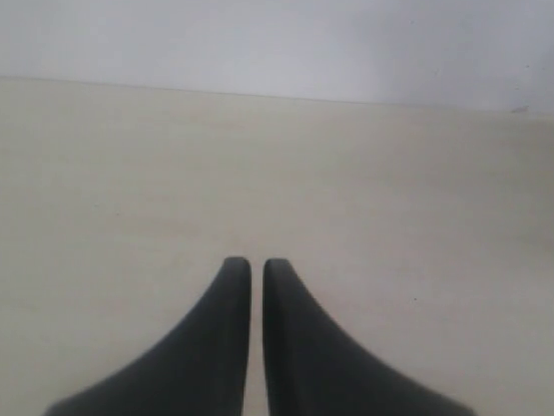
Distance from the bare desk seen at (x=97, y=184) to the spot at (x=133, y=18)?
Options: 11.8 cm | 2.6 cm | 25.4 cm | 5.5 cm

25.4 cm

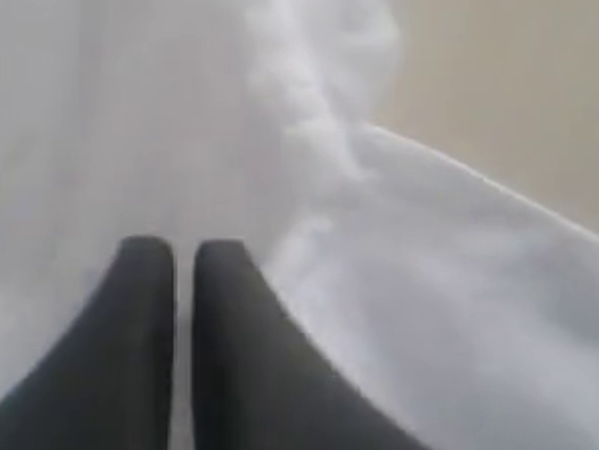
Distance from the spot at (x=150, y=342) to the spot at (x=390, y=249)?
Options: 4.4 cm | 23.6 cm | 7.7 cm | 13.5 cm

13.5 cm

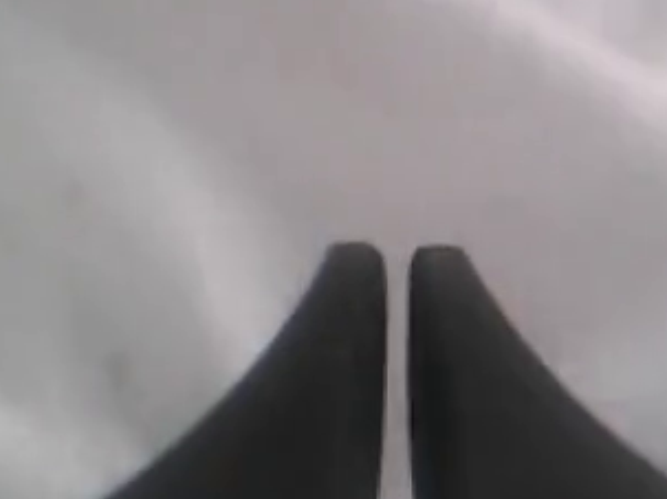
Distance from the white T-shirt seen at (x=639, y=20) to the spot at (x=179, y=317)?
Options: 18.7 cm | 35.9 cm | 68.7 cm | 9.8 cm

9.8 cm

